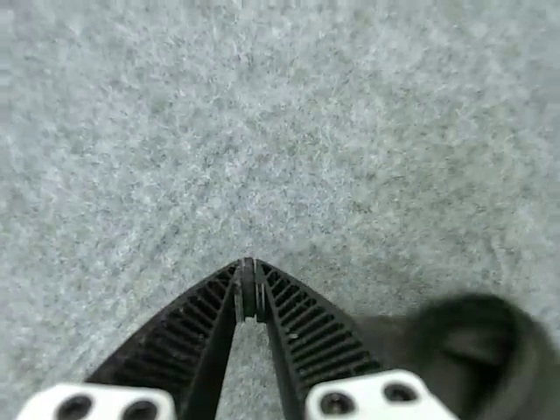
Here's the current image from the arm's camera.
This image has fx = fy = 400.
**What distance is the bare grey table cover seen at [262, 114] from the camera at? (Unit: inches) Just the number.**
6.1

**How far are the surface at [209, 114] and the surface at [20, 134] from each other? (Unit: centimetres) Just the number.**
6.8

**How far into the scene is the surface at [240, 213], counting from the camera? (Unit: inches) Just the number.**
6.0

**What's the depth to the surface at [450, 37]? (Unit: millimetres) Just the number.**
168

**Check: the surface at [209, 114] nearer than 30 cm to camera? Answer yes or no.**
Yes

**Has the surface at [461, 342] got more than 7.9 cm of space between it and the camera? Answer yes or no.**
Yes

